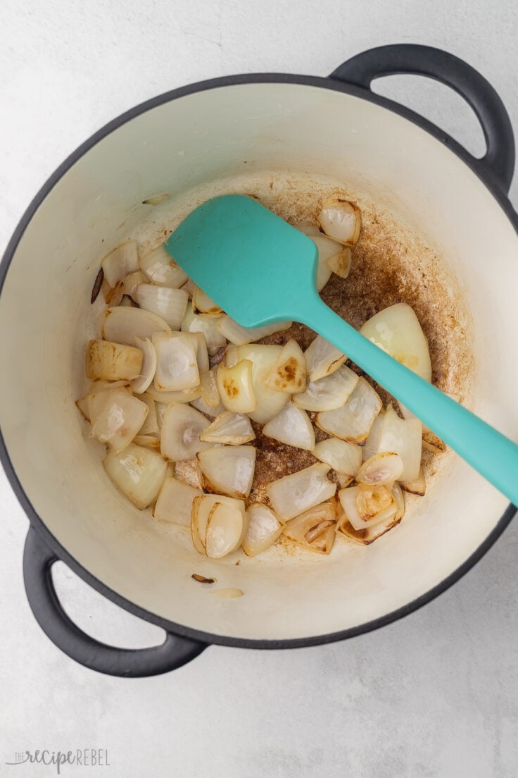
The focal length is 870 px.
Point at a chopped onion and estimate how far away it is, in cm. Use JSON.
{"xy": [260, 380], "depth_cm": 46.5}
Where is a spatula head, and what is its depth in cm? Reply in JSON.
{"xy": [246, 260], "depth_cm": 46.1}
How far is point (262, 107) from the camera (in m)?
0.430
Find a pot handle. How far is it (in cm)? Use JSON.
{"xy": [82, 640], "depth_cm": 39.8}
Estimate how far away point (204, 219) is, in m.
0.470
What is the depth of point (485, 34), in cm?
46.7
